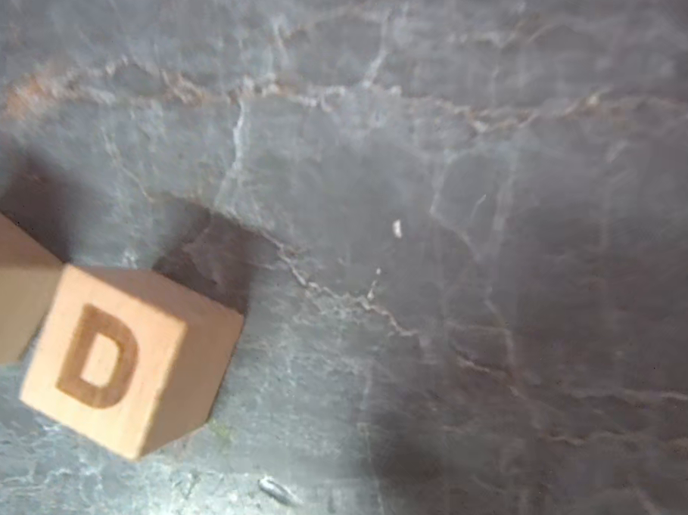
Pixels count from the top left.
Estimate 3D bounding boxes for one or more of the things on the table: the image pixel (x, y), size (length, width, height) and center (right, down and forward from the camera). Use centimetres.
1. wooden letter block: [134, 362], [3.4, 3.3, 2.9], [-4.5, 2.1, 12.3] cm

